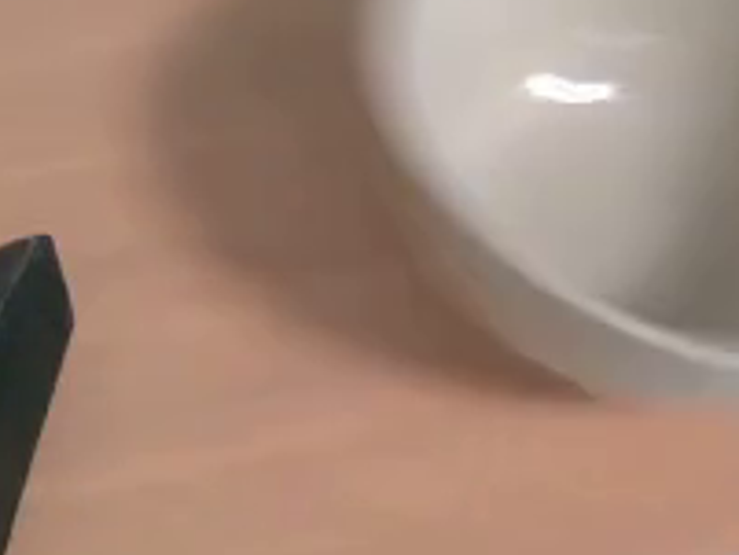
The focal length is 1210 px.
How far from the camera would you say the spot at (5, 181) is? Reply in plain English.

Looks like 30.5 cm.

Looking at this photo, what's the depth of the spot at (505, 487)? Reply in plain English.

Maybe 27.9 cm.

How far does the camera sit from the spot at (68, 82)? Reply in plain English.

I'd estimate 32.3 cm.

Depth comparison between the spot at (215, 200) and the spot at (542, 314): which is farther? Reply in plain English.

That's the spot at (215, 200).

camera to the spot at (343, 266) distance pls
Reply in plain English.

Close to 30.9 cm.

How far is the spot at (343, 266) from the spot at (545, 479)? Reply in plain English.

7.5 cm or so.

